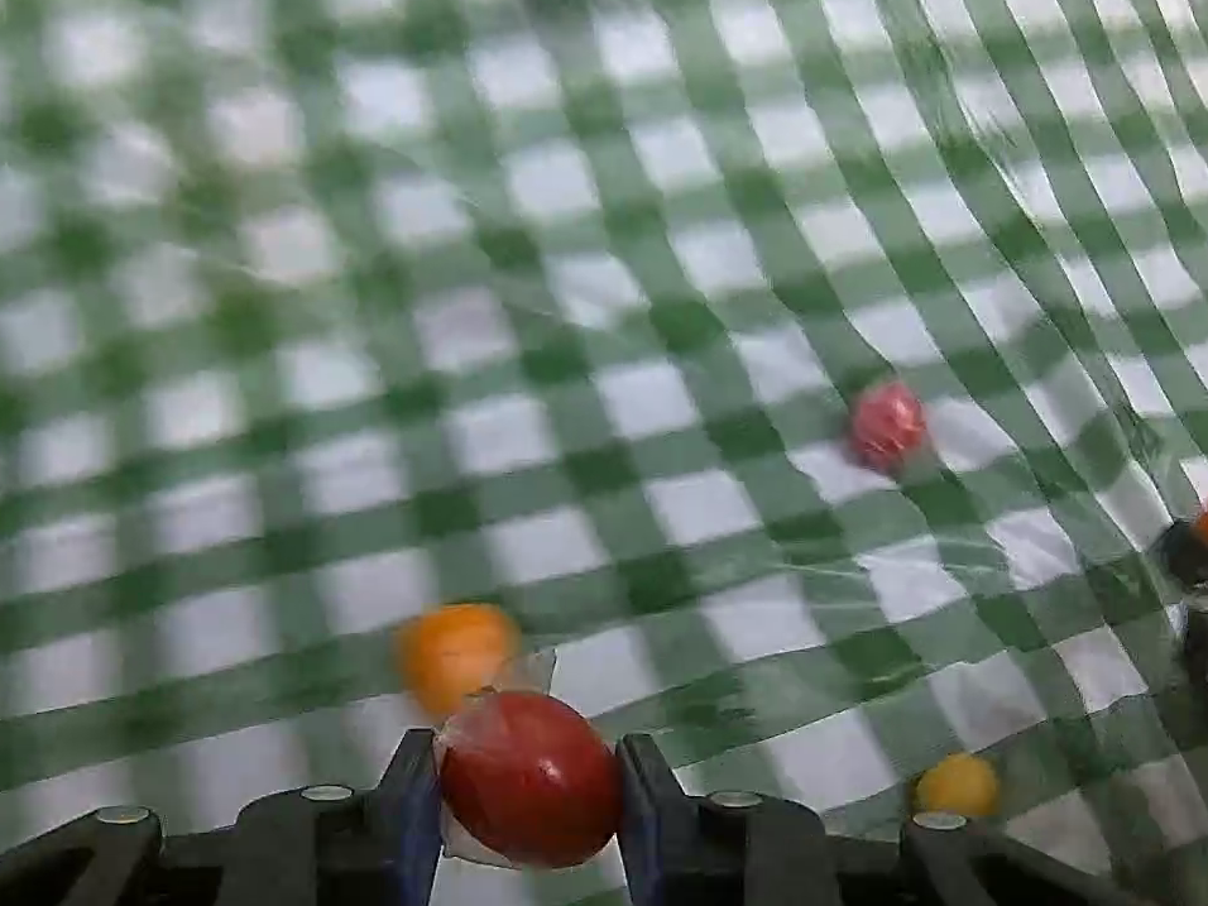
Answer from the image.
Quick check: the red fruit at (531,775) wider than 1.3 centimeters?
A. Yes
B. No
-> A
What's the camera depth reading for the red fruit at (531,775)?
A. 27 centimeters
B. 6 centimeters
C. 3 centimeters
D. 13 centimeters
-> D
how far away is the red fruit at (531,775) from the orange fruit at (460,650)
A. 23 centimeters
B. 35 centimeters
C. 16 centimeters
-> C
